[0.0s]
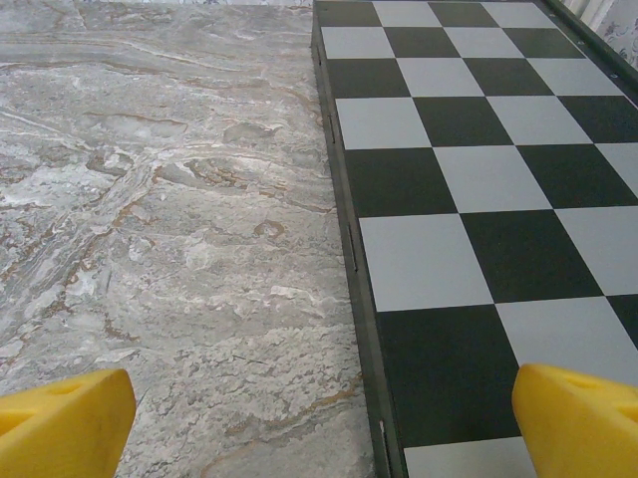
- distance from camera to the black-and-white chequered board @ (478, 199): 158mm
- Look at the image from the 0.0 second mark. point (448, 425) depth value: 105mm
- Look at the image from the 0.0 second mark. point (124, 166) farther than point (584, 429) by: 148mm
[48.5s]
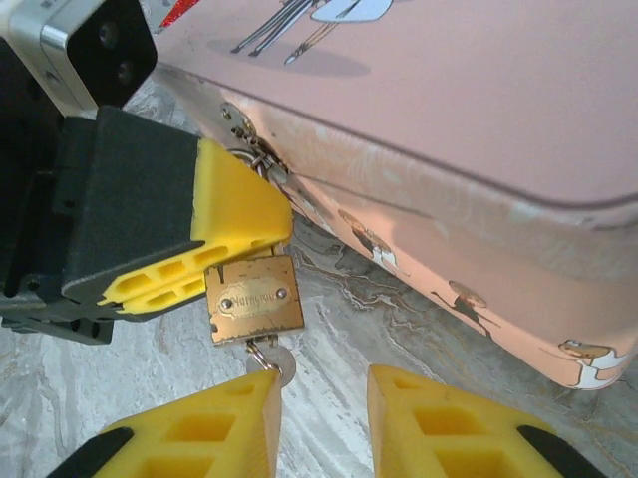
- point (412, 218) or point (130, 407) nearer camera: point (412, 218)
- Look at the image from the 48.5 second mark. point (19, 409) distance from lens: 314mm
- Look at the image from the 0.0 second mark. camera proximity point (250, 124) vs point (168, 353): point (168, 353)
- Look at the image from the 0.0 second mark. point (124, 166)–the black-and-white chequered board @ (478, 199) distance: 188mm
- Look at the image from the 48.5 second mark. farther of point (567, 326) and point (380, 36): point (380, 36)
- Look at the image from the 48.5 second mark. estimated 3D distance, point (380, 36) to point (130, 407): 256mm
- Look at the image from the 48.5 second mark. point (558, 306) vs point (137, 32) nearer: point (558, 306)
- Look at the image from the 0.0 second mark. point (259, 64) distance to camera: 292mm
